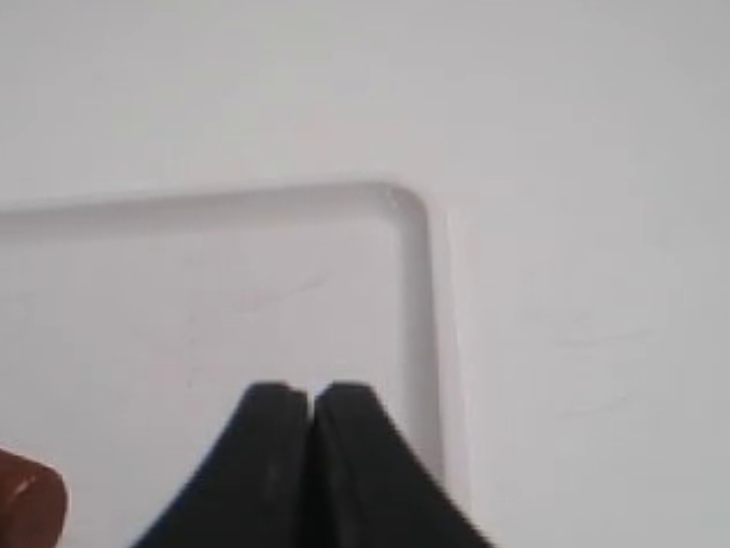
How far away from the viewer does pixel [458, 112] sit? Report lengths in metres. 0.484 m
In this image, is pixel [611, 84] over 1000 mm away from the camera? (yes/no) no
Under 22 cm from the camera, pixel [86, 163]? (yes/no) no
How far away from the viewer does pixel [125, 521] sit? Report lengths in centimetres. 32.6 cm
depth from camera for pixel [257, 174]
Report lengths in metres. 0.460 m
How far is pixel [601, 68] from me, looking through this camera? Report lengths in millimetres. 500 mm
